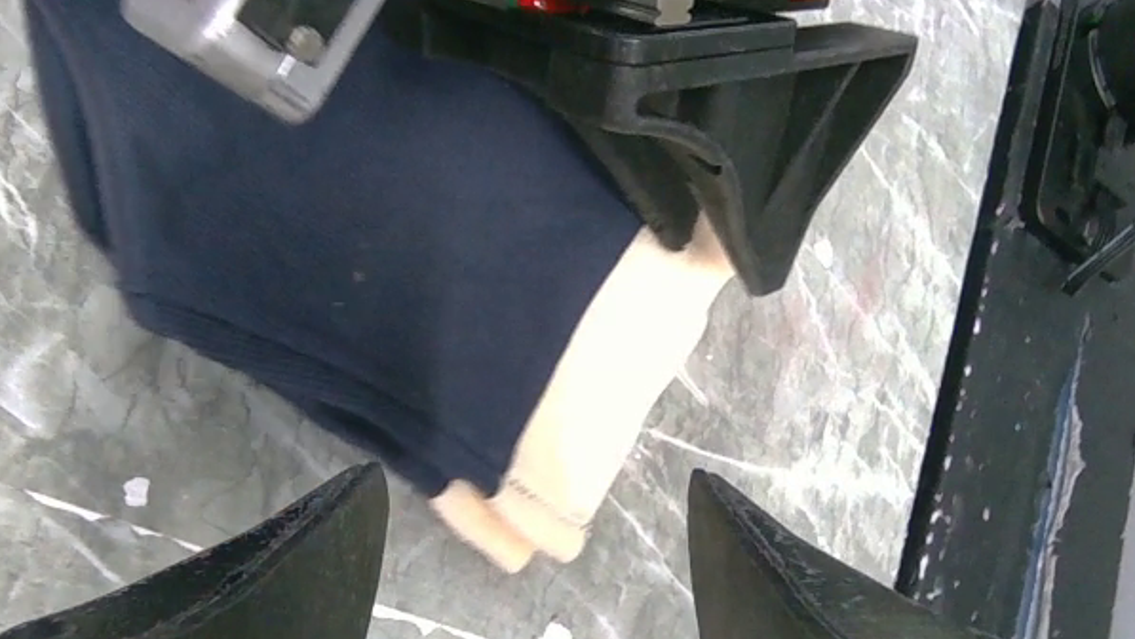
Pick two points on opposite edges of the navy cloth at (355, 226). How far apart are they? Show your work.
True size ~ 15.7 cm
Edges: (32, 50), (564, 341)
Size in the image = sqrt((564 - 32)**2 + (341 - 50)**2) = 606 px
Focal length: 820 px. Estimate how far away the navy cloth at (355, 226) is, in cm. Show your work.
Distance = focal length * true size / size in the image = 820 * 15.7 / 606 = 21.2 cm
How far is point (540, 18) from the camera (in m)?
0.155
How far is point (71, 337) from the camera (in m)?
0.202
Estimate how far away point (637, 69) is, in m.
0.146
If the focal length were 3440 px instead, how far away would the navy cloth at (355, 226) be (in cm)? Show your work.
Distance = focal length * true size / size in the image = 3440 * 15.7 / 606 = 89.1 cm
